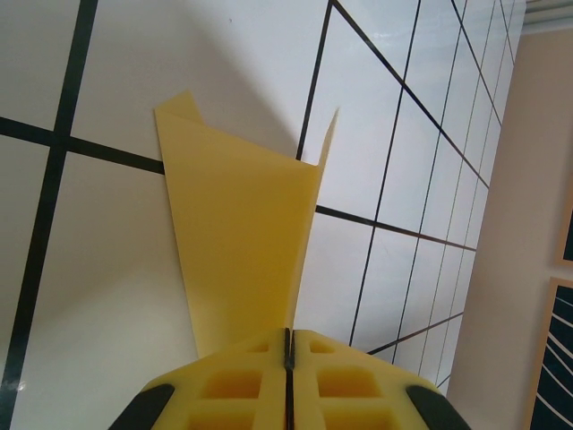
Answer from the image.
**What's the depth of the paper at (243, 224) in this frame?**
Approximately 144 mm.

**What's the camera's distance to pixel (481, 174)?**
Approximately 499 mm.

**So how far is pixel (248, 282) from the paper at (243, 224)?**
Approximately 26 mm.

**Pixel (471, 83) or pixel (427, 188): which one is nearer the camera?**
Pixel (427, 188).

**Which is closest to the camera between pixel (355, 275) and pixel (149, 203)?**
Pixel (149, 203).

**More than 30 mm between the camera and pixel (335, 389)?**
Yes.

**How far is pixel (248, 282) from where the picture was taken?**
Approximately 152 mm.

